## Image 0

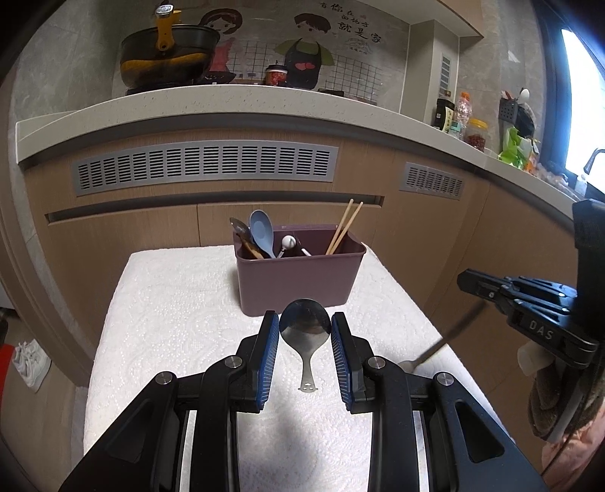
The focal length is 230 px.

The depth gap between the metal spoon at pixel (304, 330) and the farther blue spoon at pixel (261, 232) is 21 cm.
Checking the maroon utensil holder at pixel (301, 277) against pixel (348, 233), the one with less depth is the maroon utensil holder at pixel (301, 277).
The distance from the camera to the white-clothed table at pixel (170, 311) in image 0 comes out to 32 cm.
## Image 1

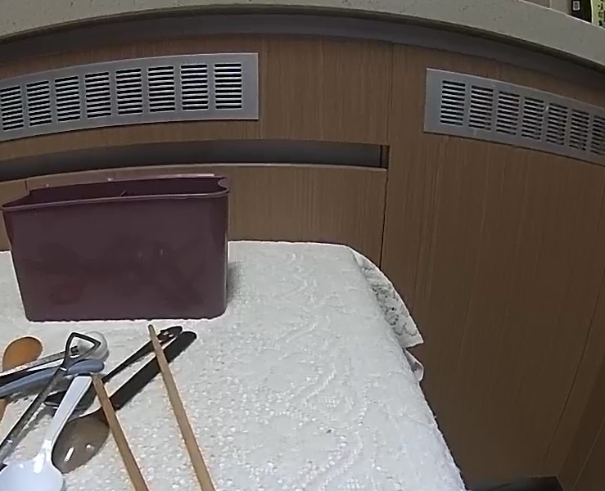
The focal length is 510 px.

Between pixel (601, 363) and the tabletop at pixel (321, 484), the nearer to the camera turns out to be the tabletop at pixel (321, 484).
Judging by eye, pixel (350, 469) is 25 cm from the camera.
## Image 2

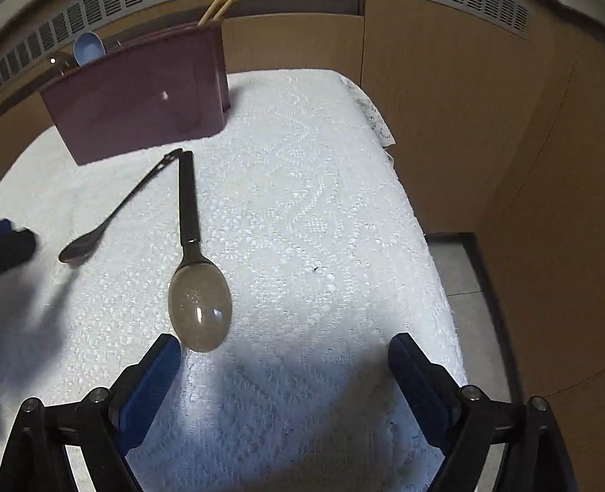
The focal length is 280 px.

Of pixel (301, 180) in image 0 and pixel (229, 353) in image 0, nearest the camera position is pixel (229, 353) in image 0.
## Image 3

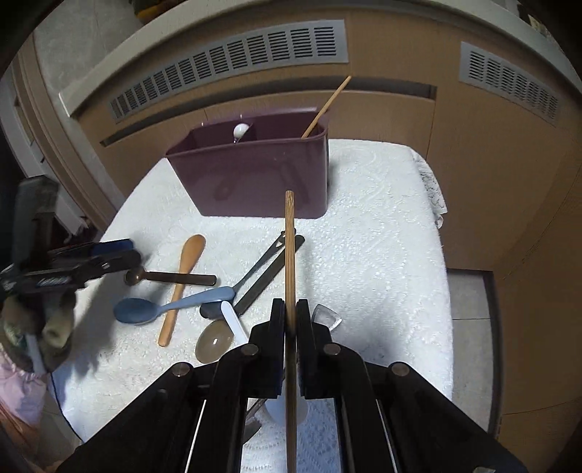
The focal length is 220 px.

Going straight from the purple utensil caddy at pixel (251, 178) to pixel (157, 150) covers 43 cm.
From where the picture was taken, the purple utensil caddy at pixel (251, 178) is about 23 cm away.
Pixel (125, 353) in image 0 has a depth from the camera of 23 cm.
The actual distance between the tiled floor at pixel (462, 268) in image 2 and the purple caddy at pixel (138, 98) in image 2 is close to 88 cm.
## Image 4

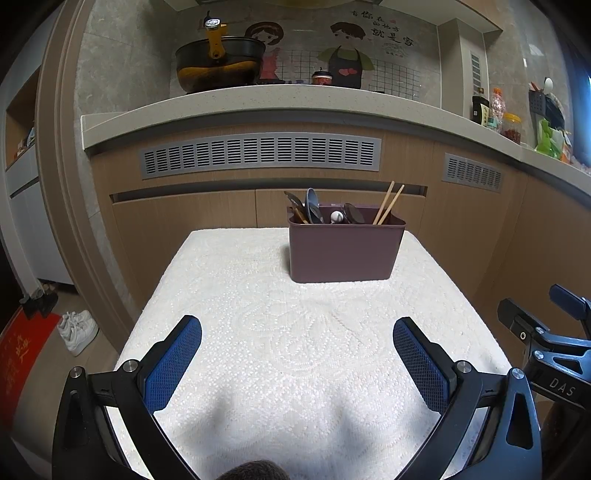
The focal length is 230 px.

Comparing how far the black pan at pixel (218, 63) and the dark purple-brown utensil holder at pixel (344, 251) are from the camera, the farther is the black pan.
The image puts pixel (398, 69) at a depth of 76 cm.
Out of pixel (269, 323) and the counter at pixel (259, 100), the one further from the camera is the counter at pixel (259, 100).
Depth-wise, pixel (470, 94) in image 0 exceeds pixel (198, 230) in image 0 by 21 cm.
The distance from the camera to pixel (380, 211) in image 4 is 39 cm.
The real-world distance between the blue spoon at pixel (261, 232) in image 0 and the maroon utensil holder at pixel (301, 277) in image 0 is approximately 9 cm.
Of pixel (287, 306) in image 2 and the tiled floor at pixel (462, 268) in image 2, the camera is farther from the tiled floor at pixel (462, 268) in image 2.
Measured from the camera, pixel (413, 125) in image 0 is 43 cm away.
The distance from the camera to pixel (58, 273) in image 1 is 38 cm.
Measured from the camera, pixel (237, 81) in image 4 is 54 cm away.
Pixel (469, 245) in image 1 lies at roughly 64 cm from the camera.
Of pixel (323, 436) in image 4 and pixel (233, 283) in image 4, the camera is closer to pixel (323, 436) in image 4.
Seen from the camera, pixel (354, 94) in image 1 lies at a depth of 57 cm.
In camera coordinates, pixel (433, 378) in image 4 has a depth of 6 cm.
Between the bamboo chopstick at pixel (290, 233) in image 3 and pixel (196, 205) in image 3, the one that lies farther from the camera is pixel (196, 205) in image 3.
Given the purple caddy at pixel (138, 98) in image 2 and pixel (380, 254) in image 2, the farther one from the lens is the purple caddy at pixel (138, 98) in image 2.
